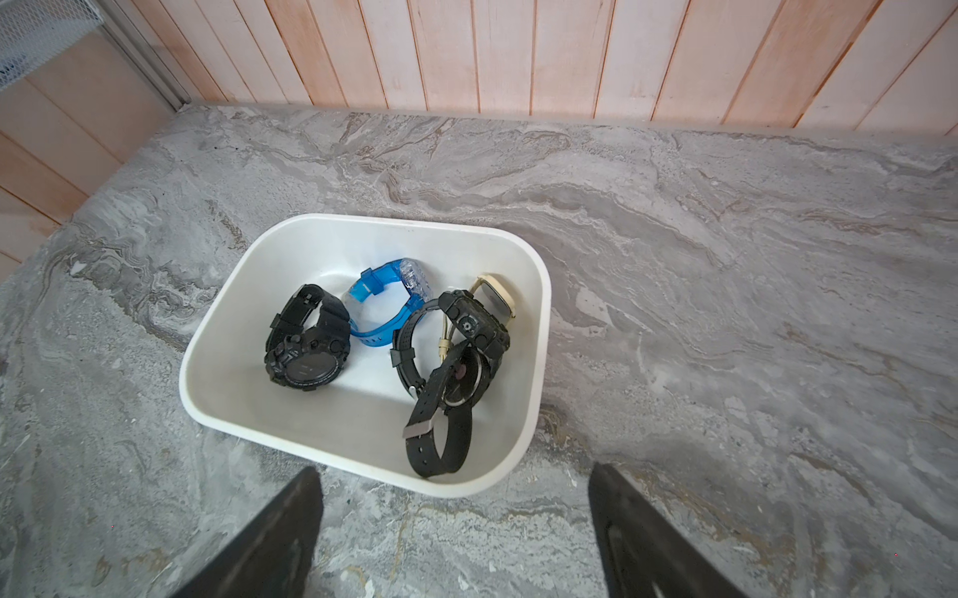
If the image centre were the origin and the x-axis pointed right, would the chunky black watch near (304, 360)'s x value be positive or negative? Format: JSON
Answer: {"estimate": "negative"}
Which edge of the photo, left or right, is the chunky black watch near (304, 360) farther from? Format: JSON
Answer: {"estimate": "right"}
When sorting by increasing size, is it an error if the white storage box near (341, 424) comes later than the chunky black watch near (304, 360)? Format: JSON
Answer: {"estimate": "no"}
